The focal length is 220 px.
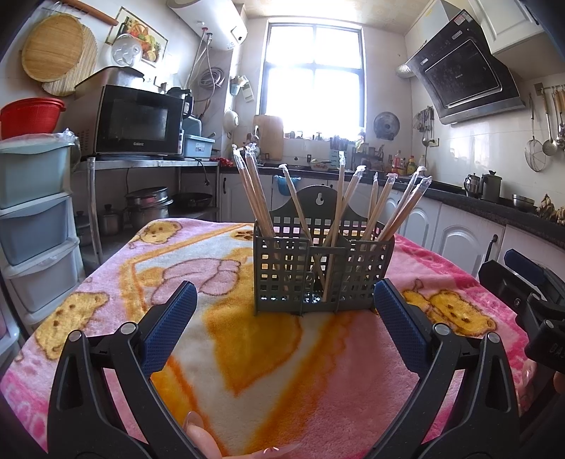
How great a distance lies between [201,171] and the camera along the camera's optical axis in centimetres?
165.3

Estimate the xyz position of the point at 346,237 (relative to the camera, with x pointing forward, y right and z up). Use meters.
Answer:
(0.321, 0.099, -0.019)

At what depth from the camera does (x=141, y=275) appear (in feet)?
1.052

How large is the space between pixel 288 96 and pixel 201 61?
99.6 cm

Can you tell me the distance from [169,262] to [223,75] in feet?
6.454

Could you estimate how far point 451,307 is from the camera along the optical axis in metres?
0.264

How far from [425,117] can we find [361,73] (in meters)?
0.888

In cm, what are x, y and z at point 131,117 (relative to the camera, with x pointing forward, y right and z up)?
(59.7, -56.4, 40.3)

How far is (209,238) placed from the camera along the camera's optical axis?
0.538m

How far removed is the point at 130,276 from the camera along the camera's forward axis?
307 mm

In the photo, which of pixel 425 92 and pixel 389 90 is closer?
pixel 425 92

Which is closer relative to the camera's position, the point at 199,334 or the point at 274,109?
the point at 199,334

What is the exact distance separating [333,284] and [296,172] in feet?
4.567

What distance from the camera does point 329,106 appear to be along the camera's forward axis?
6.667 feet

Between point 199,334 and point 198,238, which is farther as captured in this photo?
point 198,238

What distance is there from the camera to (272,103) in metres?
2.081

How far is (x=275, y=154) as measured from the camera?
2087 millimetres

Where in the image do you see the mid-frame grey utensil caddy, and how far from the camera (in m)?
(323, 278), 0.270 m
